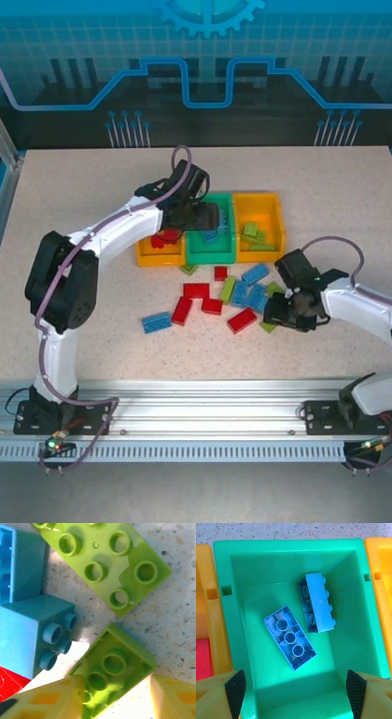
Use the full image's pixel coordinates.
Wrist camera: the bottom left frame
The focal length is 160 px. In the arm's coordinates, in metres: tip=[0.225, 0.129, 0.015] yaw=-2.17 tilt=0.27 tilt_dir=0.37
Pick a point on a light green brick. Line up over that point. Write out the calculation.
Light green brick: pixel (114, 662)
Spot straight below the gripper: (117, 682)
Error right in the image ≈ -0.001 m
Error up in the image ≈ 0.015 m
Image right, in the arm's axes = (cos(yaw), sin(yaw)) = (cos(-2.17), sin(-2.17)) = (-0.564, -0.826)
Image up, in the arm's axes = (-sin(yaw), cos(yaw)) = (0.826, -0.564)
Move = error right · image right + error up · image up = -0.001 · (-0.564, -0.826) + 0.015 · (0.826, -0.564) = (0.013, -0.008) m
New position = tip + move = (0.225, 0.129) + (0.013, -0.008) = (0.238, 0.121) m
Length of the move = √(0.013² + (-0.008)²) = 0.015 m
Lined up before the move (within 0.02 m)? 0.015 < 0.02, so yes
